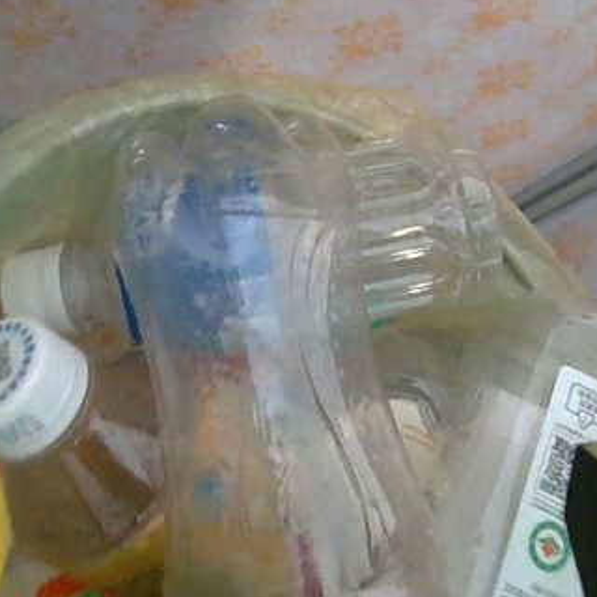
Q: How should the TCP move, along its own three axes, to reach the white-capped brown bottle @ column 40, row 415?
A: 56 mm left, 43 mm down and 60 mm forward
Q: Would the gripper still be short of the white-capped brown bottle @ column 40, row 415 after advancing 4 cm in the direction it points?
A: Yes
